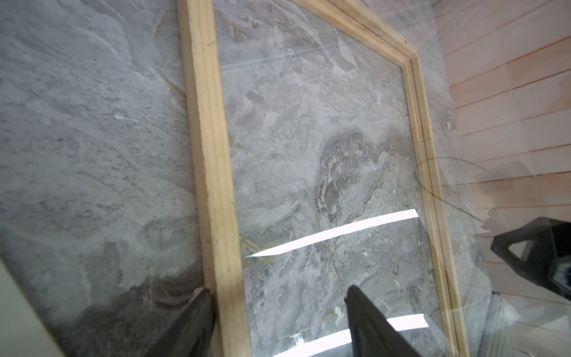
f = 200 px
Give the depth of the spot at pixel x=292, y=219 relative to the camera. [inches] 5.9
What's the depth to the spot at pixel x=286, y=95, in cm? 16.1
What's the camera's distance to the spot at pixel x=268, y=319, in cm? 12.8
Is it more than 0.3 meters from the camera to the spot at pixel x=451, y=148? yes
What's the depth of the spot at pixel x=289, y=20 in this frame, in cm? 17.4
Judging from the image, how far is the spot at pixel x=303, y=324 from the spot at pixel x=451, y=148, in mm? 481
